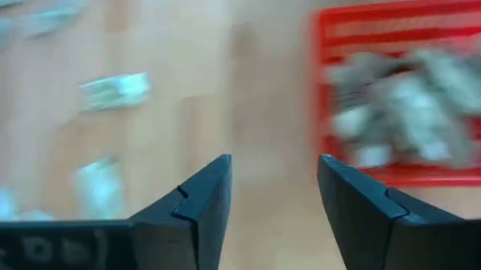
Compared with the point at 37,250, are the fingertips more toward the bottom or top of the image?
The fingertips are closer to the top edge than the point at 37,250.
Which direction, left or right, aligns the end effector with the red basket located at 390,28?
Right for the red basket located at 390,28.
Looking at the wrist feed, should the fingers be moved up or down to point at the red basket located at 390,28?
That's a move up.
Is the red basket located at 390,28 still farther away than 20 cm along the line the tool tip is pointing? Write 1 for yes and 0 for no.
0
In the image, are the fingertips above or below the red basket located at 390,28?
In the image, the fingertips are below the red basket located at 390,28.
